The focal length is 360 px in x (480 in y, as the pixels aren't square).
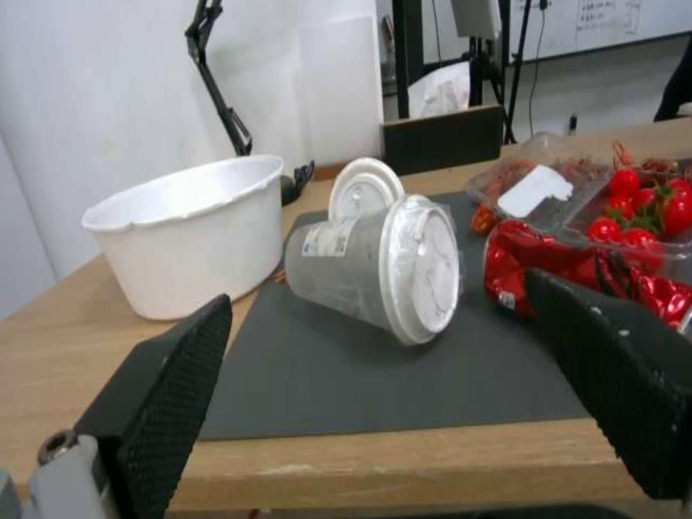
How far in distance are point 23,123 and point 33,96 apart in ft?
0.20

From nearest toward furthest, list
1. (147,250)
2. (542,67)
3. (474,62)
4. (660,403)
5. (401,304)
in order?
(660,403) < (401,304) < (147,250) < (474,62) < (542,67)

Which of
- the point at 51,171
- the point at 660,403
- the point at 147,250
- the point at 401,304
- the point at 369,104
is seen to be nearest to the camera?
the point at 660,403

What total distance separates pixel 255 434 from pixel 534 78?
2.85 m

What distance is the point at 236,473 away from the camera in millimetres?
210

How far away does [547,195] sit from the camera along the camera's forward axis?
1.351 ft

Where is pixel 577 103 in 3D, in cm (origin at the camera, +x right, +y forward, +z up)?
(166.4, 253.1, 84.2)

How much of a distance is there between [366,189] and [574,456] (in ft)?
0.83

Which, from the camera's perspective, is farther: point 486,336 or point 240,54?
point 240,54

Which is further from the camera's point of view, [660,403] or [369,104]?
[369,104]

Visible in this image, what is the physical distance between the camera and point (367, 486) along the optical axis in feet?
0.65

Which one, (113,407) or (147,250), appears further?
(147,250)

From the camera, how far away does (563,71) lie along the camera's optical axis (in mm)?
2465

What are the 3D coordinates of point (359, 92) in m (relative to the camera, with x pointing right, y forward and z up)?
(0.025, 0.713, 0.252)

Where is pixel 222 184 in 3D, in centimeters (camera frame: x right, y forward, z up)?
(-18.2, 51.8, 8.3)

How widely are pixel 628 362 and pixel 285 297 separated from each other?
12.76 inches

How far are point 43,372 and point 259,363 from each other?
0.740 ft

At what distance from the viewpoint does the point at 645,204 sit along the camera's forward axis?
14.01 inches

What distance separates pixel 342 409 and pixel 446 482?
0.07 meters

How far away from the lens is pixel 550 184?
16.94 inches

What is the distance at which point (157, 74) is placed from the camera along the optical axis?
0.77m

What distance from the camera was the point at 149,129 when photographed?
81.0cm

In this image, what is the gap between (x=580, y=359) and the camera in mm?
93
